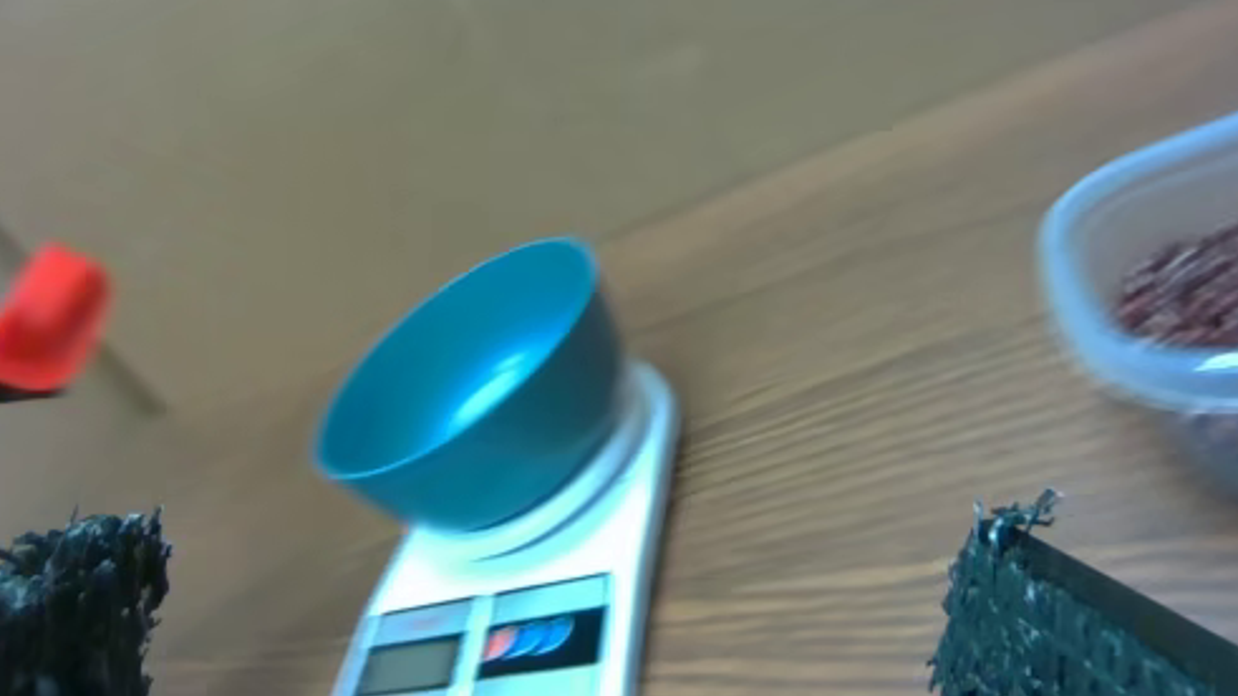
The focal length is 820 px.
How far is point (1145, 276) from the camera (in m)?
0.28
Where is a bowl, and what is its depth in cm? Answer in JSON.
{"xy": [482, 442], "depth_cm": 33.2}
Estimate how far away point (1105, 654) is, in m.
0.07
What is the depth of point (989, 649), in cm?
8.8
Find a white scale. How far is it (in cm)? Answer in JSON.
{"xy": [505, 616], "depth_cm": 35.1}
